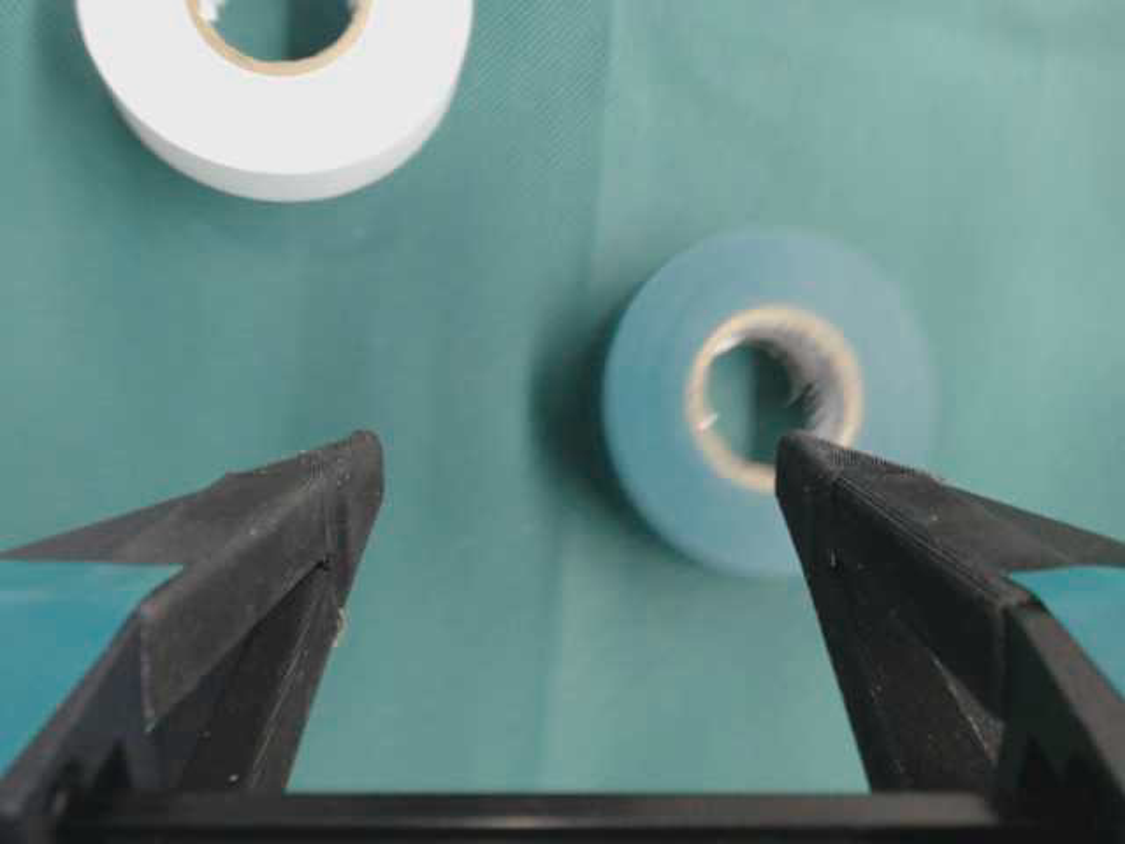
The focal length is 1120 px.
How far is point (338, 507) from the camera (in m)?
0.145
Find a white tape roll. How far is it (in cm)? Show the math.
Pixel: (313, 127)
Edge pixels: (115, 100), (450, 100)
Apparent span = 450 - 115 = 335 px
Actual span: about 6.4 cm
Depth = focal length * actual span / apparent span = 1120 * 6.4 / 335 = 21.4 cm
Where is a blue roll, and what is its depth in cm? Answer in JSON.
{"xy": [791, 294], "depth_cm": 23.3}
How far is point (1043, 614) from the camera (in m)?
0.092
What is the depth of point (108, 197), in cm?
22.5
